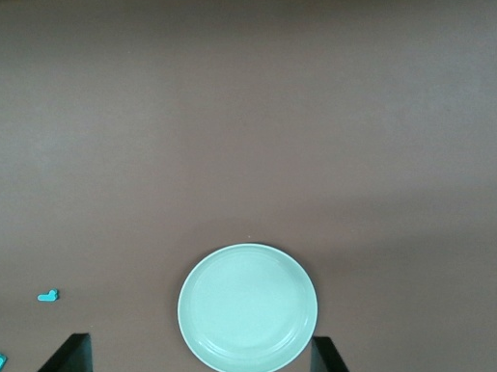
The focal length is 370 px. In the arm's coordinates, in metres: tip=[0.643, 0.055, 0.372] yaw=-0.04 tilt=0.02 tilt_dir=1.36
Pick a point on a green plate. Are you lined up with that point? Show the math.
Green plate: pixel (248, 309)
Spot straight below the gripper: (218, 224)
Error right in the picture ≈ 0.043 m
Error up in the picture ≈ -0.126 m
Picture right, in the arm's axes = (cos(yaw), sin(yaw)) = (cos(-0.04), sin(-0.04)) = (0.999, -0.040)
Picture up, in the arm's axes = (-sin(yaw), cos(yaw)) = (0.040, 0.999)
Move = error right × picture right + error up × picture up = 0.043 × (0.999, -0.040) + (-0.126) × (0.040, 0.999) = (0.038, -0.128) m
Target = tip + move = (0.643, 0.055) + (0.038, -0.128) = (0.681, -0.073) m
Length of the move = √(0.038² + (-0.128)²) = 0.134 m
Lined up (within 0.02 m)? 0.134 ≥ 0.02, so no
